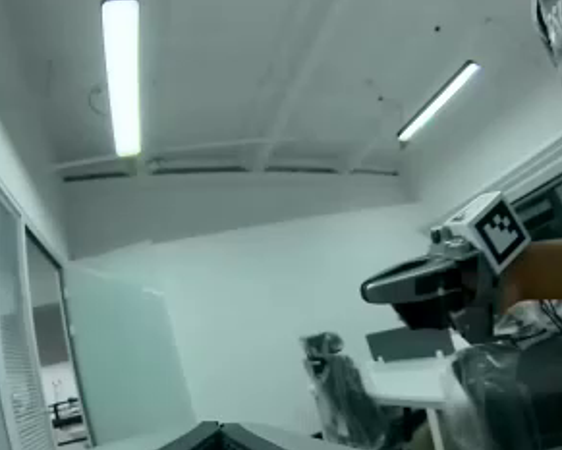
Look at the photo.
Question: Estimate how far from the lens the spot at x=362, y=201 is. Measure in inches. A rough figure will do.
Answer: The depth is 165 inches.

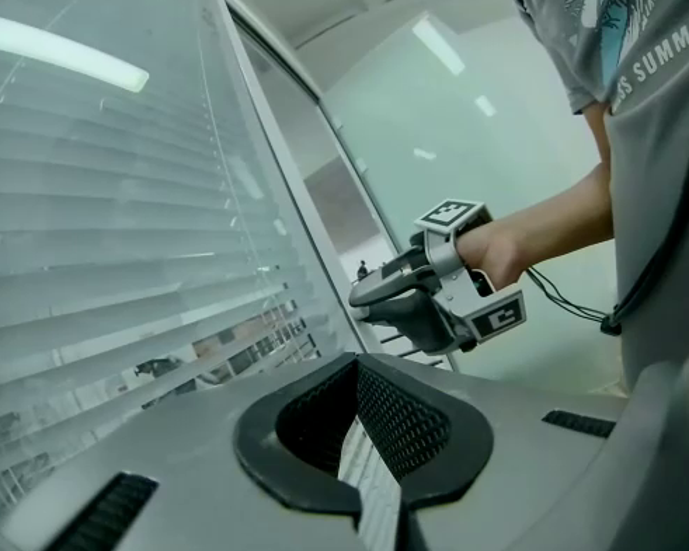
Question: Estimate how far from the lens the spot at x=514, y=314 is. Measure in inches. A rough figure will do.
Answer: The depth is 6 inches.

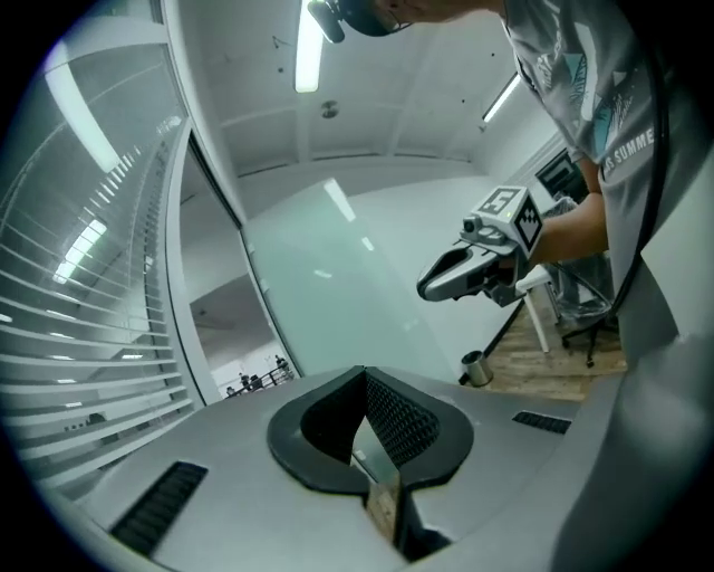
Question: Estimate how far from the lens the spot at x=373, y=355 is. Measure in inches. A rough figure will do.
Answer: The depth is 46 inches.

